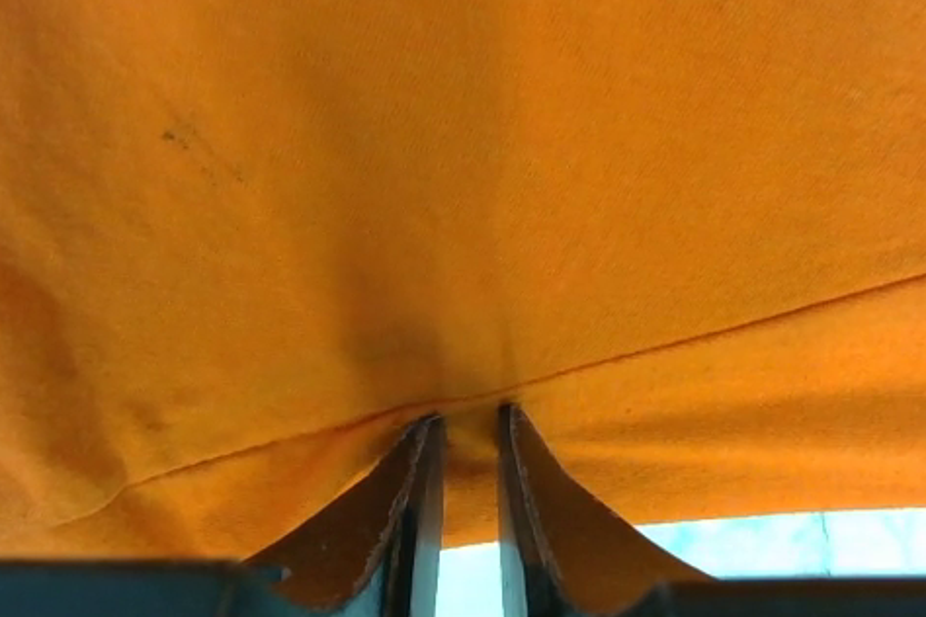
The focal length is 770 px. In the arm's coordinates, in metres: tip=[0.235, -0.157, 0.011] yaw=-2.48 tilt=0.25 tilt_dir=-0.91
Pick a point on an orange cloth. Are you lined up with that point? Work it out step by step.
Orange cloth: at (282, 161)
Spot straight below the gripper: (465, 419)
Error right in the picture ≈ -0.029 m
Error up in the picture ≈ 0.053 m
Picture right, in the arm's axes = (cos(yaw), sin(yaw)) = (cos(-2.48), sin(-2.48)) = (-0.789, -0.614)
Picture up, in the arm's axes = (-sin(yaw), cos(yaw)) = (0.614, -0.789)
Move = error right × picture right + error up × picture up = -0.029 × (-0.789, -0.614) + 0.053 × (0.614, -0.789) = (0.055, -0.024) m
Goal = tip + move = (0.235, -0.157) + (0.055, -0.024) = (0.290, -0.181) m
Distance to move = √(0.055² + (-0.024)²) = 0.060 m
Lined up (within 0.02 m)? 0.060 ≥ 0.02, so no
